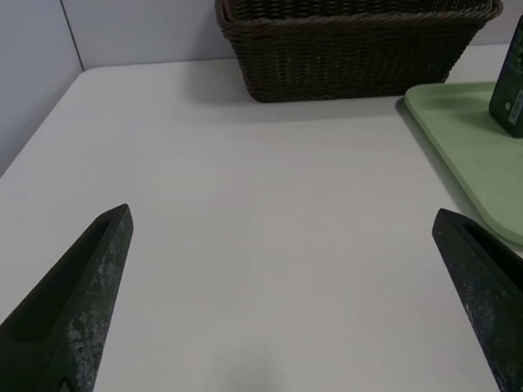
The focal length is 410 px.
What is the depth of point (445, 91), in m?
0.474
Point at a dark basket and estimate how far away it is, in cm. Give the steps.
Pixel: (323, 49)
Opposite edges: (234, 50), (463, 50)
Apparent span = 463 - 234 = 229 px
True span ≈ 24.6 cm
Depth = focal length * true span / apparent span = 410 * 24.6 / 229 = 44.0 cm
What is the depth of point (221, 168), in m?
0.390
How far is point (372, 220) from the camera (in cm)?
32.4
